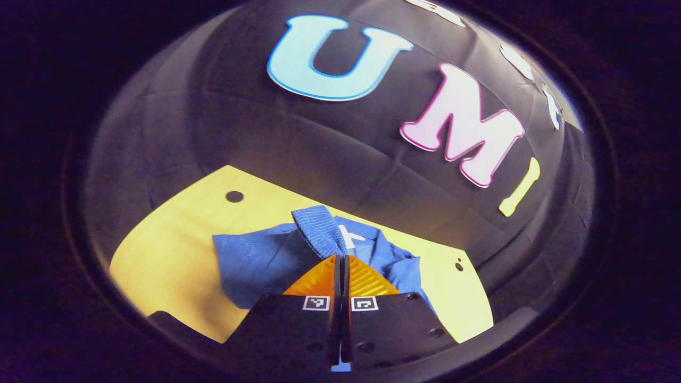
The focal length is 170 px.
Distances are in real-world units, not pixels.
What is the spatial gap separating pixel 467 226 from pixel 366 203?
0.411 meters

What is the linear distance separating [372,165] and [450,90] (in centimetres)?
30.5

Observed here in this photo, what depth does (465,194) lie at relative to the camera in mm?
419

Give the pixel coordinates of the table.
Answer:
(170, 255)

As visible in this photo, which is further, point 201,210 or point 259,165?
point 259,165

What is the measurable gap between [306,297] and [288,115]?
1.360 feet

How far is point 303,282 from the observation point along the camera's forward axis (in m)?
0.095

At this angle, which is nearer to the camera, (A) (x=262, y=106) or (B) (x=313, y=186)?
(A) (x=262, y=106)

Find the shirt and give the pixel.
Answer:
(255, 260)

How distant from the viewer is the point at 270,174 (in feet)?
1.558

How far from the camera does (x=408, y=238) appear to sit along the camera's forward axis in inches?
20.75

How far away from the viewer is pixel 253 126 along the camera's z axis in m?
0.384

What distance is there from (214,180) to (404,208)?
22.62 inches

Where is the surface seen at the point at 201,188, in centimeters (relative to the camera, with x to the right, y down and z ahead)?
(-37.6, -2.0, 35.3)

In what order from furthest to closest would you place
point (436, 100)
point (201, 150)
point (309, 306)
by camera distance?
point (201, 150)
point (436, 100)
point (309, 306)

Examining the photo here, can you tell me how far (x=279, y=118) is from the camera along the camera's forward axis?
367mm

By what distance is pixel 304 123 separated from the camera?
36.9cm

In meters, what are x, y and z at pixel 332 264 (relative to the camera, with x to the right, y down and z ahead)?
(-0.006, 0.062, 0.124)

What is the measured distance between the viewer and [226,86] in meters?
0.305

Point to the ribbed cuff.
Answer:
(318, 230)
